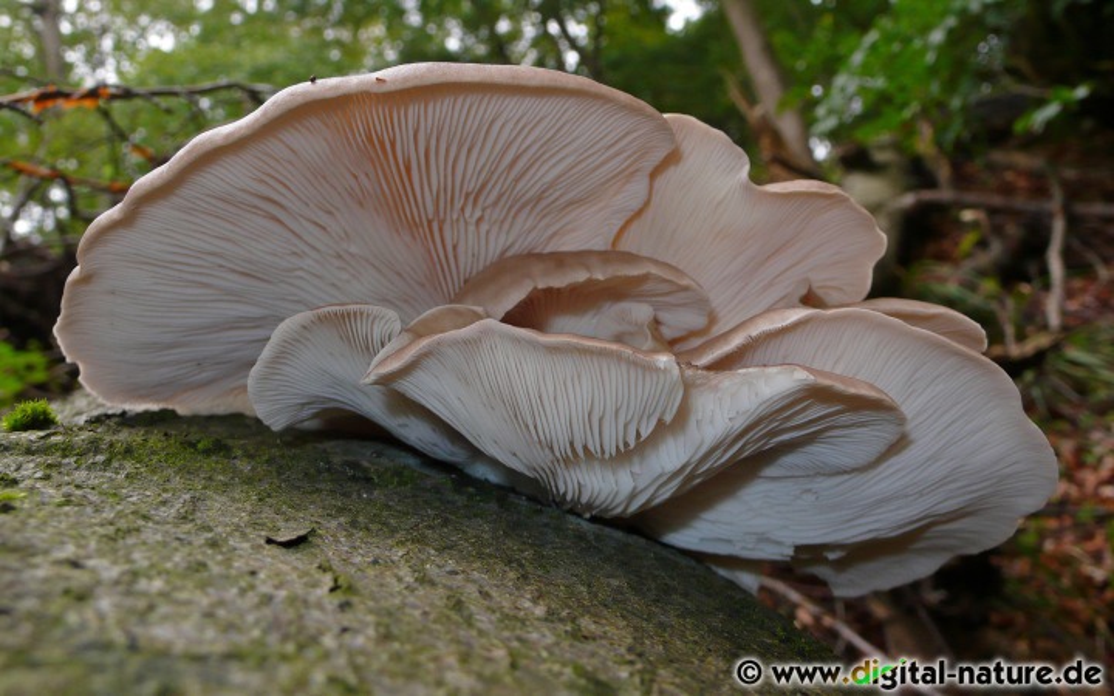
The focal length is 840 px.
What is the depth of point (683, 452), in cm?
15.8
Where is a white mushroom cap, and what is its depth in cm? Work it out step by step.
Pixel: (344, 217)
Edge pixels: (56, 328), (645, 105)
Size in pixels = √((645 - 56)² + (328 - 105)²) = 630 px
Physical size ≈ 12.5 cm
Depth = focal length · physical size / size in pixels = 840 · 12.5 / 630 = 16.7 cm
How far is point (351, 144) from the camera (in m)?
0.150
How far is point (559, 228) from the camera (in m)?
0.186
